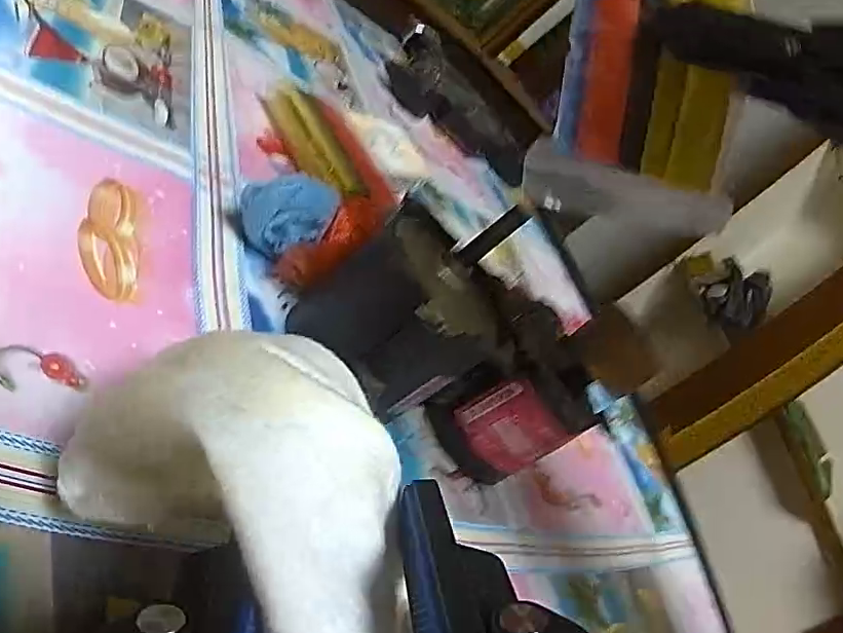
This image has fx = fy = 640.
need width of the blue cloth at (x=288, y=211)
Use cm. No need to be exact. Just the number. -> 3
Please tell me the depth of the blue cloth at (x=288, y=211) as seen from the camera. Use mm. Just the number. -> 237
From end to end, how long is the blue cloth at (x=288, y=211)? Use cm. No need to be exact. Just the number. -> 4
